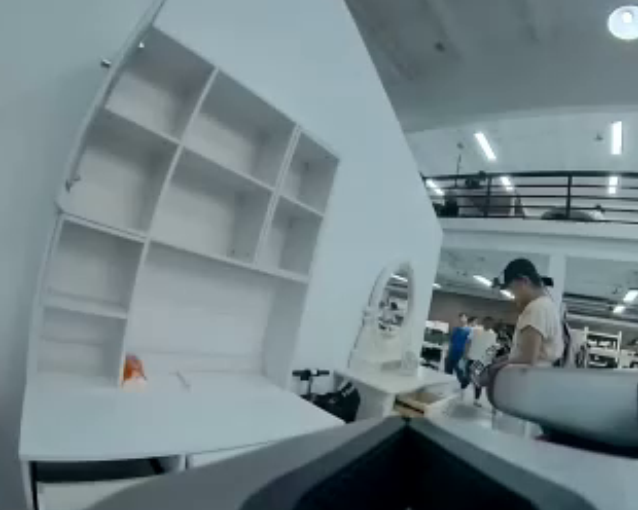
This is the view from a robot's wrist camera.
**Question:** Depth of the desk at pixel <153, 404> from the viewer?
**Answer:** 36.8 in

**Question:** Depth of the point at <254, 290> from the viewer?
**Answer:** 60.9 in

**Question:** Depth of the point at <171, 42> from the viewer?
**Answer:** 37.9 in

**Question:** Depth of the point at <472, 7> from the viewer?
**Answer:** 146.8 in

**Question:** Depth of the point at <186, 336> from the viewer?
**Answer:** 52.4 in

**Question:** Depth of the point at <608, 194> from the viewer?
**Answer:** 125.8 in

